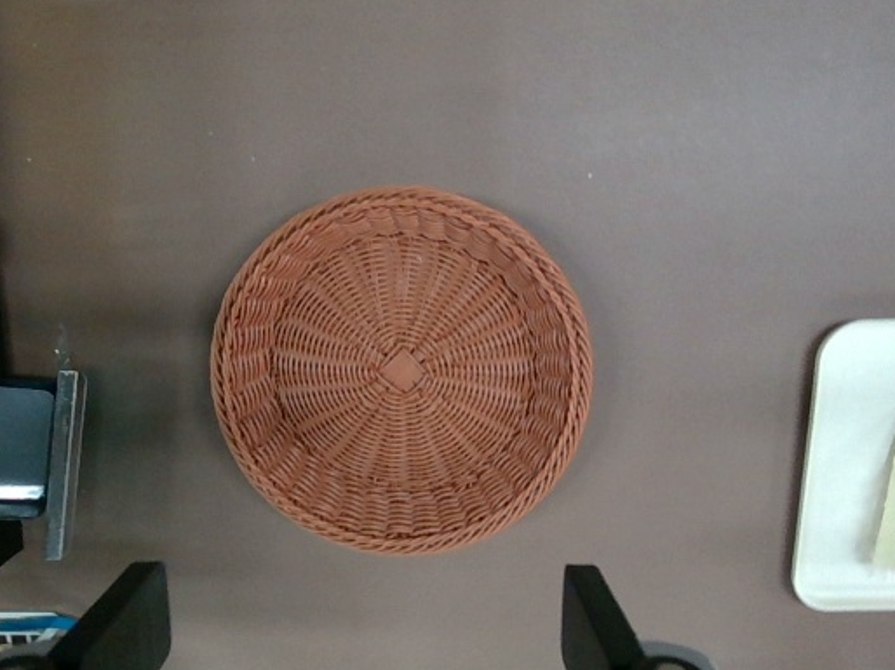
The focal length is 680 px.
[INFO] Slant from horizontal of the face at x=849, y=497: 0 deg
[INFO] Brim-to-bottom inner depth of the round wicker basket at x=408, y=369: 4.5 centimeters
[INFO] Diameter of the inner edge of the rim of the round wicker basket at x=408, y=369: 27.2 centimeters
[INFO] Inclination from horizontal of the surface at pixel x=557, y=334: 60 deg
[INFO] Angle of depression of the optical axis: 79 deg
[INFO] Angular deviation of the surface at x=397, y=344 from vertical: 89 deg
